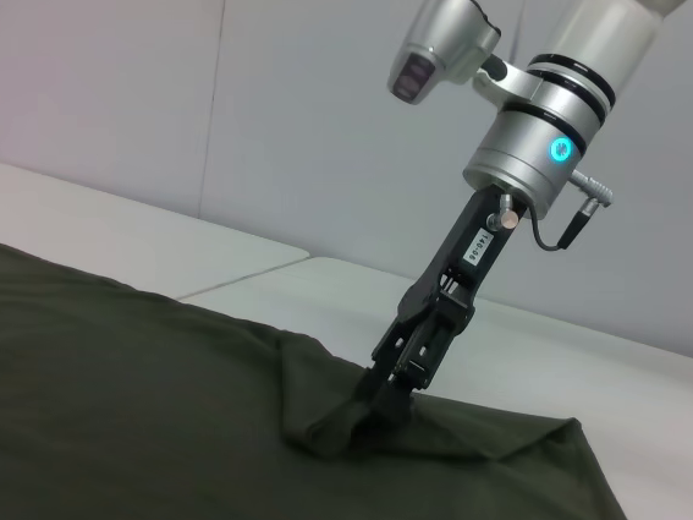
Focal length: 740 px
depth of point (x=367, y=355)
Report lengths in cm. Around 60.3 cm
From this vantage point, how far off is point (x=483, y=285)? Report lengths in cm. Around 81.6 cm
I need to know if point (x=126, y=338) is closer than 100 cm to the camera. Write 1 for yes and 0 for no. 1
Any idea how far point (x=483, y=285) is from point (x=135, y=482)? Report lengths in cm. Around 51.6 cm
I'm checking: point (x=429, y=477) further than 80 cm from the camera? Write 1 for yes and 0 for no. 0
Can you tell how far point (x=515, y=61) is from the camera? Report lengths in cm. Around 75.4 cm
